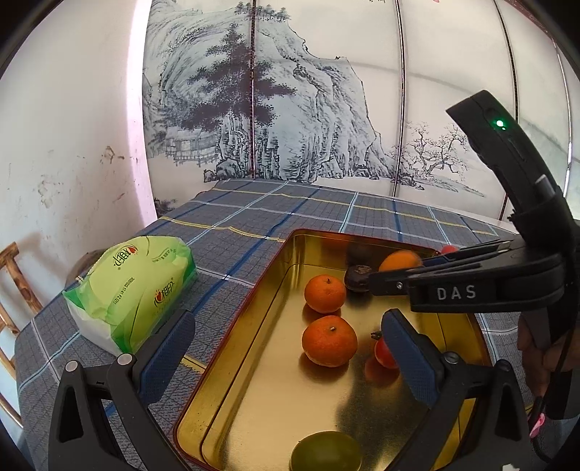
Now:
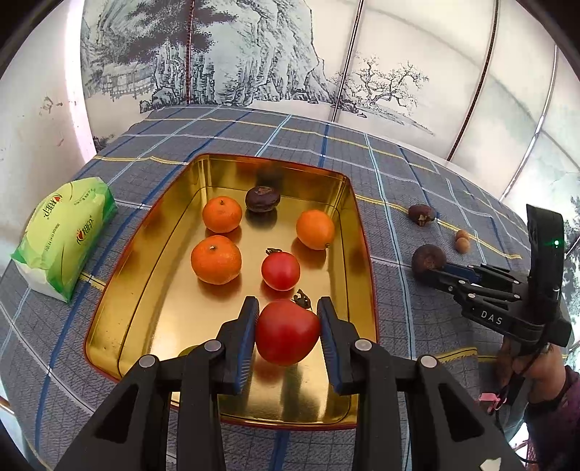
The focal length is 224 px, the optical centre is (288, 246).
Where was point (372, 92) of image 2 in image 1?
[427, 163]
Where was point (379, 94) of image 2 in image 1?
[433, 163]
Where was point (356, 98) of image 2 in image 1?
[413, 171]
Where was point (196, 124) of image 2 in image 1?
[269, 199]
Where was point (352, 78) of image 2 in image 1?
[407, 150]
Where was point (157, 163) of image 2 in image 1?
[237, 234]
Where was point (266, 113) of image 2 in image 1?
[334, 191]
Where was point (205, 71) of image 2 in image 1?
[269, 146]
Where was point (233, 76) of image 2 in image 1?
[297, 152]
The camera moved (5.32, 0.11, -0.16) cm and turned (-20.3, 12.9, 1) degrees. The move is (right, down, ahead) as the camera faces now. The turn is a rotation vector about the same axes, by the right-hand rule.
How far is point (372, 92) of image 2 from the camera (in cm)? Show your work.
Same point in image 1: (427, 163)
Lens distortion: too large to triangulate
Depth by eye ≈ 56.5 cm
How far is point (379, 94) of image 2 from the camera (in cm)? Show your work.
Same point in image 1: (433, 163)
Lens distortion: too large to triangulate
Depth by eye ≈ 56.4 cm
